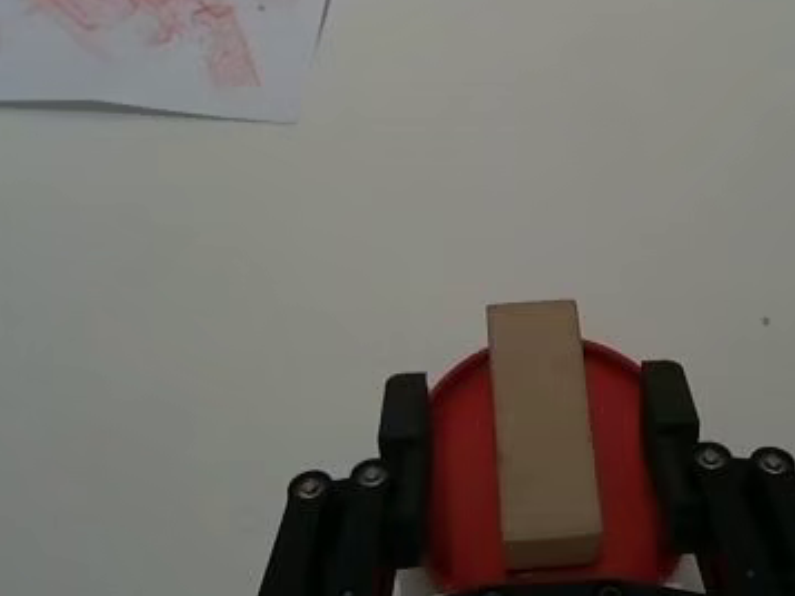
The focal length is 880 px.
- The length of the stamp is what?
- The longest side of the stamp is approximately 1.8 inches.
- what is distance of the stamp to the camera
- The depth of the stamp is 6.1 inches.
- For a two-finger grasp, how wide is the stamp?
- A gripper closing on the stamp needs an opening of about 0.6 inches.
